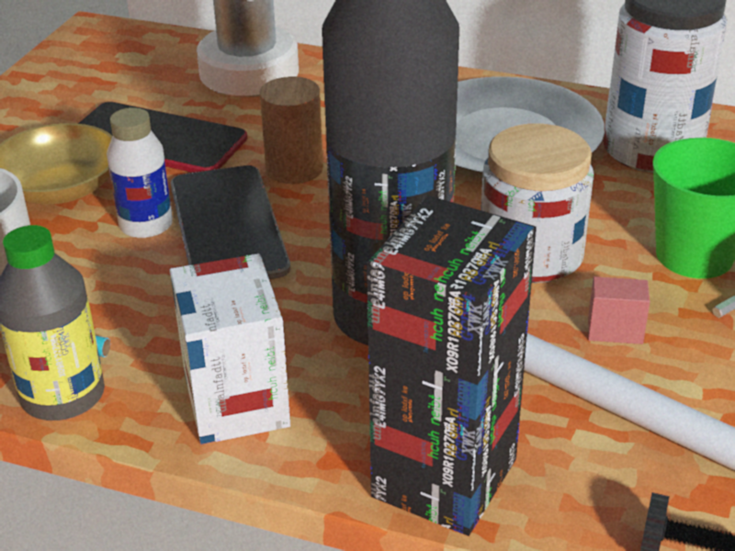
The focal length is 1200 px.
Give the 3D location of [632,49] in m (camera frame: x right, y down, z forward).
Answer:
(0.219, -0.187, 0.994)

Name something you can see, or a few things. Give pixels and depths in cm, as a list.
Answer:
- cylinder (292, 129): 101.4 cm
- box (231, 347): 75.5 cm

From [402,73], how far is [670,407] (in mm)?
278

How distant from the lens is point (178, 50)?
125.1cm

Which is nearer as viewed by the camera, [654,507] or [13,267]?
[654,507]

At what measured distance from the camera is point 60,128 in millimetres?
1074

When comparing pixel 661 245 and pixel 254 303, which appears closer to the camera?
pixel 254 303

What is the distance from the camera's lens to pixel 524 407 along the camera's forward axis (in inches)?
32.37

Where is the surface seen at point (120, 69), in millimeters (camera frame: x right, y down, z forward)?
(-250, -209, 1221)

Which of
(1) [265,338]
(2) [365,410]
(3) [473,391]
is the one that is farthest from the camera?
(2) [365,410]

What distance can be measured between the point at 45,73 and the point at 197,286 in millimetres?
530

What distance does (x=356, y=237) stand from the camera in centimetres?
82.0

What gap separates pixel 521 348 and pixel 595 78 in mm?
669

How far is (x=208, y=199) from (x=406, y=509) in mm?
375

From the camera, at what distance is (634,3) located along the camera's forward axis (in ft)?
3.215

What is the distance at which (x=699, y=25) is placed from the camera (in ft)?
3.170

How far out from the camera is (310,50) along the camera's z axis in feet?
4.091

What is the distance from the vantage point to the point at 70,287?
775mm
